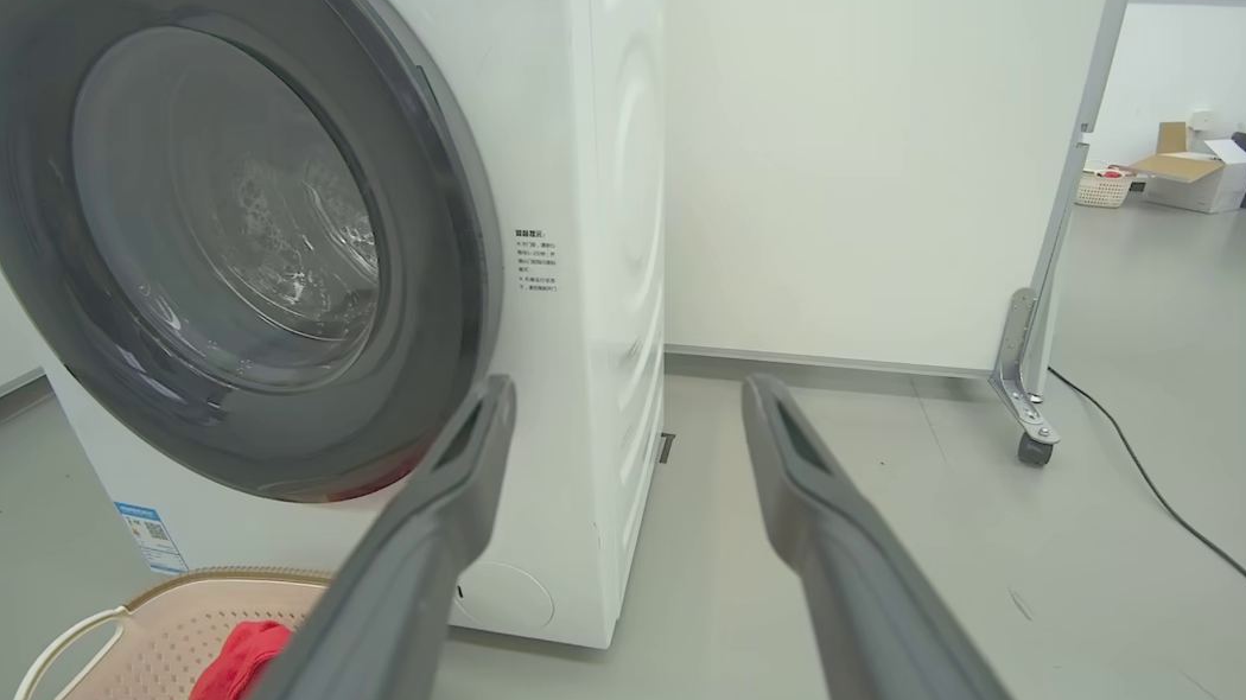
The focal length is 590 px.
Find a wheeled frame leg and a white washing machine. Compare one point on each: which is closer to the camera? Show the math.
Wheeled frame leg: pixel (1036, 445), depth ≈ 86.4 cm
White washing machine: pixel (366, 158), depth ≈ 36.6 cm
Comparison: 36.6 < 86.4
Closer to the camera: white washing machine
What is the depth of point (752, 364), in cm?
118.8
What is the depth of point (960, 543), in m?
0.74
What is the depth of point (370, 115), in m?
0.35
